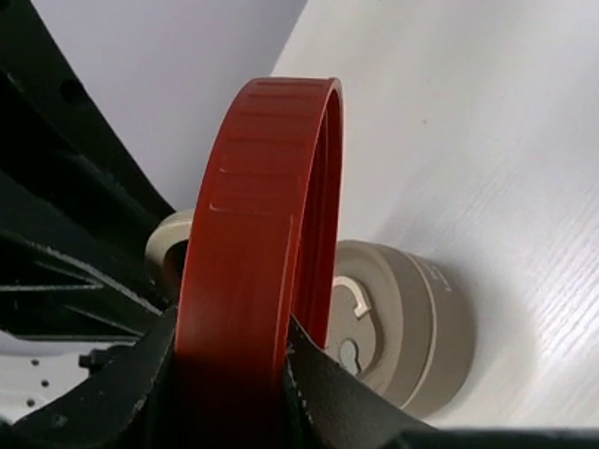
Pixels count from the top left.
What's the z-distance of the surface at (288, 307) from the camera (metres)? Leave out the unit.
0.099
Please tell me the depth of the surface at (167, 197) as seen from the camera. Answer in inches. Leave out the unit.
31.5
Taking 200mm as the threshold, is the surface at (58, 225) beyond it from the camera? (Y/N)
N
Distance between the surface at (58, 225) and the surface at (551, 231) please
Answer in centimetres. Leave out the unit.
29.0
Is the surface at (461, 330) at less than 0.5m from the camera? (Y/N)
Y
